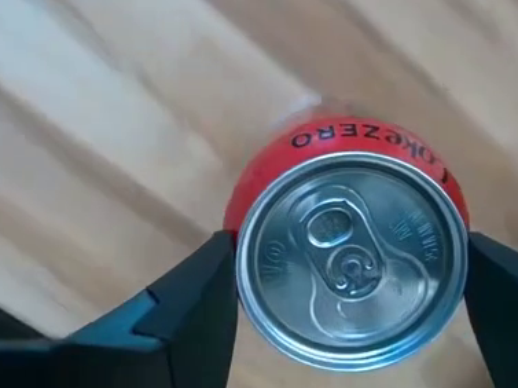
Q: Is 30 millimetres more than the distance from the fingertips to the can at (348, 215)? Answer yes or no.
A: yes
